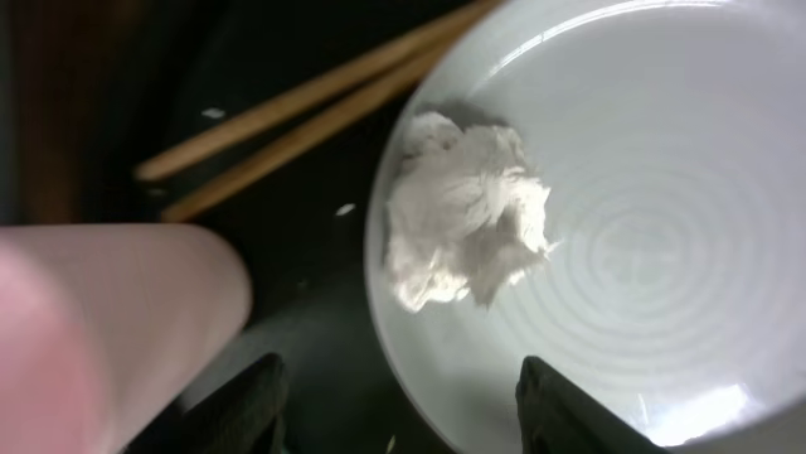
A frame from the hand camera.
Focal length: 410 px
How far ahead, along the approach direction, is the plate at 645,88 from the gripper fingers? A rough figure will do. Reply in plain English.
Around 74 mm to go.
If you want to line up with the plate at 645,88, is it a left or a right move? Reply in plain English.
Easy: right.
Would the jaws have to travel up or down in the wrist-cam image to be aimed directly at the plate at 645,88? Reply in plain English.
Camera frame says up.
